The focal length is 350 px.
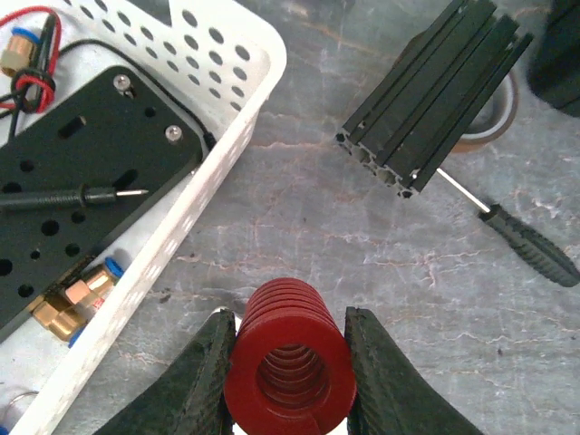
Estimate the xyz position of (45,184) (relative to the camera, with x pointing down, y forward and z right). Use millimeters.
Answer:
(-19, 178, -127)

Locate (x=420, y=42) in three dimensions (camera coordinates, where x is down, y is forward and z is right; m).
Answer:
(-0.117, 0.230, 0.082)

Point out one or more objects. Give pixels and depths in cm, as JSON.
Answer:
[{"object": "grey bench", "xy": [299, 227], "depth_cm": 22.5}, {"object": "large red spring", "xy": [290, 313], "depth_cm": 8.4}, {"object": "white basket", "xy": [231, 136], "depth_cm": 14.0}]

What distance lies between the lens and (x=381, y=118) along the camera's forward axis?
213 mm

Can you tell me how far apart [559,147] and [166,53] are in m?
0.289

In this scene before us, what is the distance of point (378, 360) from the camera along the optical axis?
0.070 m

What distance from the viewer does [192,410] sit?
0.061 m

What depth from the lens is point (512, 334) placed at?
9.18 inches

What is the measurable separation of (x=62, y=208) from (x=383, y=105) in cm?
18.8

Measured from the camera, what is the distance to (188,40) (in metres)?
0.182

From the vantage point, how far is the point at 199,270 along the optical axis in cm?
21.1

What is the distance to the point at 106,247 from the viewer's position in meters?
0.195

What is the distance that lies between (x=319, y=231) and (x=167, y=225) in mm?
115

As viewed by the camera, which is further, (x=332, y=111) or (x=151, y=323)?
(x=332, y=111)

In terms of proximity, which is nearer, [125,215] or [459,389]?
[125,215]

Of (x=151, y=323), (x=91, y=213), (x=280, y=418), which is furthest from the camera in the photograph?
(x=151, y=323)

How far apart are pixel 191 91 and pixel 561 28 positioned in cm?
27.0

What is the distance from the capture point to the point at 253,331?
0.271 ft
